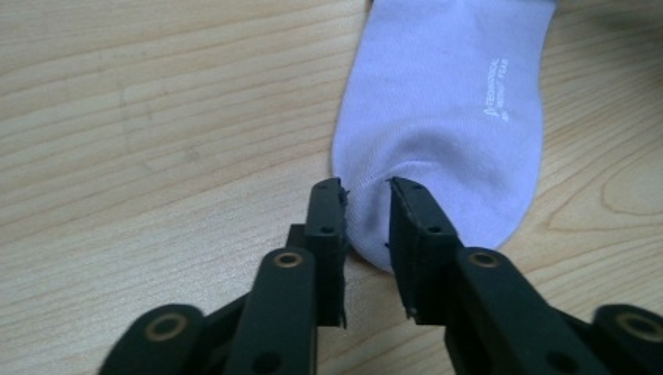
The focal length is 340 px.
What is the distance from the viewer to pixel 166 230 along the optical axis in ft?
0.370

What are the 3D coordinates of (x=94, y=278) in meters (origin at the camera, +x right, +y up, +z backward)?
(-0.074, -0.028, -0.105)

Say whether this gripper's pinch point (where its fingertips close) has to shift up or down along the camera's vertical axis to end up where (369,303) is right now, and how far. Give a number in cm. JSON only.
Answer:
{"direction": "down", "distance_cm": 3.0}

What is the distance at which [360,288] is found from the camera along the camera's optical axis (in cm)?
11.2

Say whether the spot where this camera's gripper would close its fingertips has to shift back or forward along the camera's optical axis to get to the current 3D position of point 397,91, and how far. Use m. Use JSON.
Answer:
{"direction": "forward", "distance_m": 0.021}

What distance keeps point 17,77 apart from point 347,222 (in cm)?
14.0

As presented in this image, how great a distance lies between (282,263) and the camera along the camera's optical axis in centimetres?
6.7

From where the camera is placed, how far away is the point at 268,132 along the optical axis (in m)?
0.131

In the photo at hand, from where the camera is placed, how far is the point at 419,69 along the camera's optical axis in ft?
0.464

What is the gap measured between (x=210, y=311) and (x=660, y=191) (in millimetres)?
179

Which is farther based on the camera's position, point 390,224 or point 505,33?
point 505,33

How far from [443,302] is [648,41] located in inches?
7.73

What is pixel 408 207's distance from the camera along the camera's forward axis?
82 mm

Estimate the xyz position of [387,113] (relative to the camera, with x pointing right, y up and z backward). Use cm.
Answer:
(2.1, 2.8, -12.7)

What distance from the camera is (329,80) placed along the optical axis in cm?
14.4

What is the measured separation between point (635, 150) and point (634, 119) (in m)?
0.017

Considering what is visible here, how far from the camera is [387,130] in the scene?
4.65 inches

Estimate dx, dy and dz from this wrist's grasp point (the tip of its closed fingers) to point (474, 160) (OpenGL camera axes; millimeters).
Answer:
(39, 17, -2)

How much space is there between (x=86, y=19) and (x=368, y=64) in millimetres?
122

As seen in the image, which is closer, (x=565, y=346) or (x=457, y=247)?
(x=565, y=346)

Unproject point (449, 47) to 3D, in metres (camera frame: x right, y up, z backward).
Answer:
(0.052, 0.062, -0.151)

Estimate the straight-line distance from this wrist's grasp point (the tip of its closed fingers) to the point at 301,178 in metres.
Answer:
0.026

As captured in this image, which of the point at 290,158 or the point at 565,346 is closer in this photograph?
the point at 565,346

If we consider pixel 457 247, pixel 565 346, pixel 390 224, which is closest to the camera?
pixel 565 346

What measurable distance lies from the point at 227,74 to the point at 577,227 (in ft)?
0.494

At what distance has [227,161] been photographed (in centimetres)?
12.5

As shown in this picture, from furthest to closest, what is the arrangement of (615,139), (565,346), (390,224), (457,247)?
(615,139) → (390,224) → (457,247) → (565,346)
